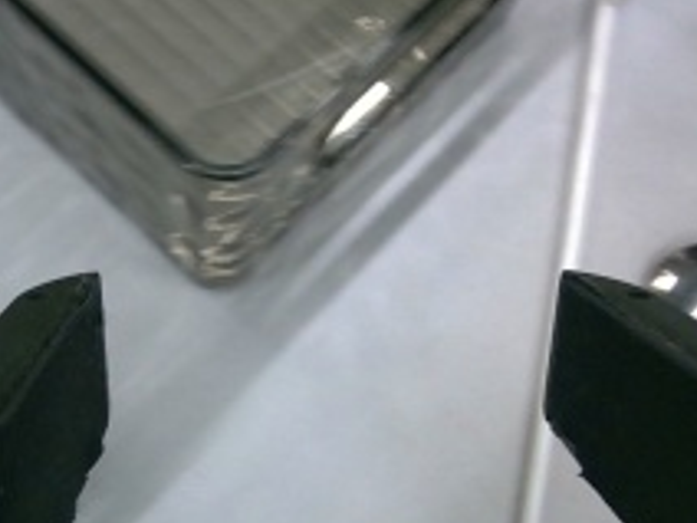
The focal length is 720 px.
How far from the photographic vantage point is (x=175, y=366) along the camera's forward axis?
197 mm

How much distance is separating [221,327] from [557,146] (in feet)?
0.41

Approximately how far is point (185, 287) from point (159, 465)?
1.99 inches

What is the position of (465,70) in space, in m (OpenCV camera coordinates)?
(0.039, -0.064, 0.247)

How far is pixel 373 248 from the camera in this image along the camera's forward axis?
22.0 centimetres

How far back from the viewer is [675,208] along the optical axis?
24.4 cm

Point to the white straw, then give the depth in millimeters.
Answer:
(580, 185), 240 millimeters

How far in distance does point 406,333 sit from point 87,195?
0.341 feet

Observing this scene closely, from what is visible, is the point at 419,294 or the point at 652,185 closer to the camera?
the point at 419,294

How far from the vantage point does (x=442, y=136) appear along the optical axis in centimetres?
23.7

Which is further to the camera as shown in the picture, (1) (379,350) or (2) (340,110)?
(1) (379,350)

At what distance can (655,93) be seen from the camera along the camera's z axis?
0.26 metres

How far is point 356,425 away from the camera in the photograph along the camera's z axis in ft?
0.66

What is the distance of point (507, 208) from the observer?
233mm

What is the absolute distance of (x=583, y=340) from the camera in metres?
0.10

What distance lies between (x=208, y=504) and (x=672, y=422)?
137 millimetres

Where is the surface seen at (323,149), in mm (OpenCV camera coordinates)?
(-6, -27, 174)
